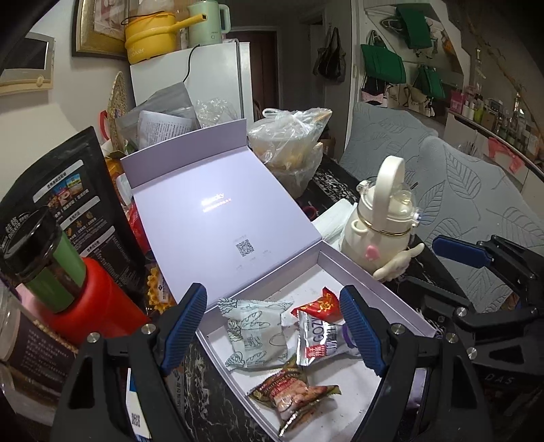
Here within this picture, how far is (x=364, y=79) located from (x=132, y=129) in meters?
1.848

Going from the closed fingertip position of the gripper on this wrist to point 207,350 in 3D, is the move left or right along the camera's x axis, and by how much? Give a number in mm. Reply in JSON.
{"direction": "left", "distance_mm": 70}

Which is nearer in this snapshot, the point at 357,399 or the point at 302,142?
the point at 357,399

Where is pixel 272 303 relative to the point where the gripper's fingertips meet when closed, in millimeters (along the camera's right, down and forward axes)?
(2, 52, 103)

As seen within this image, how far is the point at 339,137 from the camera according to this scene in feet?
6.506

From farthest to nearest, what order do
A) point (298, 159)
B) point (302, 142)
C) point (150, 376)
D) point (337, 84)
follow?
point (337, 84) → point (298, 159) → point (302, 142) → point (150, 376)

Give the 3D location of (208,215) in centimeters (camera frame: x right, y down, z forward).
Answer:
(-8.8, -2.0, 28.3)

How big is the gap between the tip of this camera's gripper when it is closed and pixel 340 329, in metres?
0.127

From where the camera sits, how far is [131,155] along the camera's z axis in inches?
9.56

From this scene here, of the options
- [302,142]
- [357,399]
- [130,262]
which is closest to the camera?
[357,399]

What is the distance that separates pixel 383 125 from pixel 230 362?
90.8 cm

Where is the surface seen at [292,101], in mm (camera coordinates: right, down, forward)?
(351, -2093, 2929)

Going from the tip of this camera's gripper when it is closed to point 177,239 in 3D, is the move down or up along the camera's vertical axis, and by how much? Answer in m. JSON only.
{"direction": "up", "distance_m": 0.022}

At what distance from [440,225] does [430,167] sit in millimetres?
149

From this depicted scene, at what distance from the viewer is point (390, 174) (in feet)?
0.628

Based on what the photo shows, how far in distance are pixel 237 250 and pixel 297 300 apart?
11.6 centimetres

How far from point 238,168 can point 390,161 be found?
235mm

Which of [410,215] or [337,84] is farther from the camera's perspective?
[337,84]

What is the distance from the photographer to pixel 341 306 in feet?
0.361

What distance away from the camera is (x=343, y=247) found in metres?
0.297

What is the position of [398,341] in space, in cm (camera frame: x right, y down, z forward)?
(5.0, 4.4, 6.2)

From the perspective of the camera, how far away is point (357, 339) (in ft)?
0.274

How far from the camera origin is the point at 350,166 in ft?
2.788

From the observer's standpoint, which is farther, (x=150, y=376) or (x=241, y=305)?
(x=241, y=305)

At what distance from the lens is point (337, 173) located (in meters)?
0.597

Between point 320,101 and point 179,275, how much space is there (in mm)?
2664

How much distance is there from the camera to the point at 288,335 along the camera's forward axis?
0.253m
